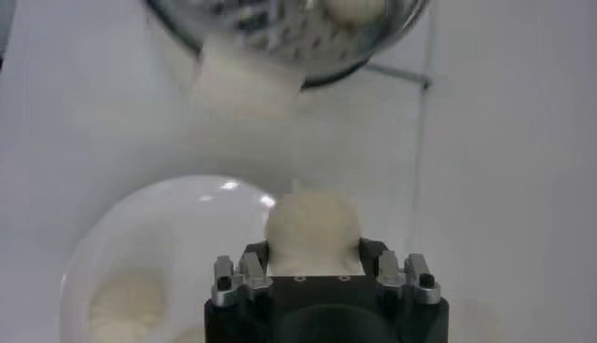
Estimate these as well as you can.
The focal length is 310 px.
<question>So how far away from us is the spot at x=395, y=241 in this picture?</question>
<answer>52.0 centimetres</answer>
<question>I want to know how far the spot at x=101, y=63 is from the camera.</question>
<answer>38.0 centimetres</answer>
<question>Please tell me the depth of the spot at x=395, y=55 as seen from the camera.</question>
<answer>53.4 centimetres</answer>
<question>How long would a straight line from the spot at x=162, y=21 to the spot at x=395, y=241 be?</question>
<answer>45.2 centimetres</answer>
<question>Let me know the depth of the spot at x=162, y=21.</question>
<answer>26.2 centimetres</answer>
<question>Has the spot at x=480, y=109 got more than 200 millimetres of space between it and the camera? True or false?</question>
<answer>true</answer>
